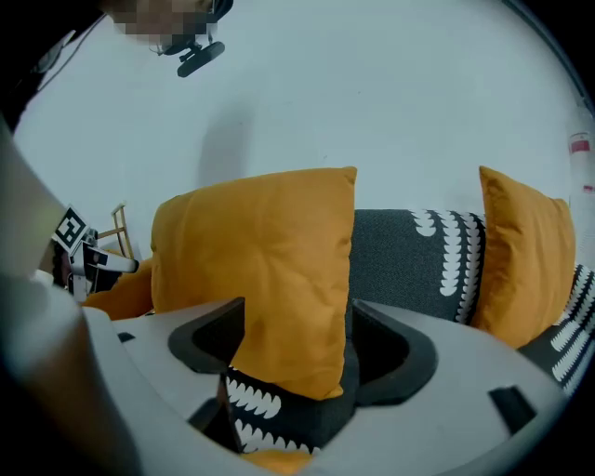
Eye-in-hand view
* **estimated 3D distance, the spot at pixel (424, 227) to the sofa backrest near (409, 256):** 6.9 cm.
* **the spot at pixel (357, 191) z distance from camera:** 28.8 cm.
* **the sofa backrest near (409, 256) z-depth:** 23.7 cm.
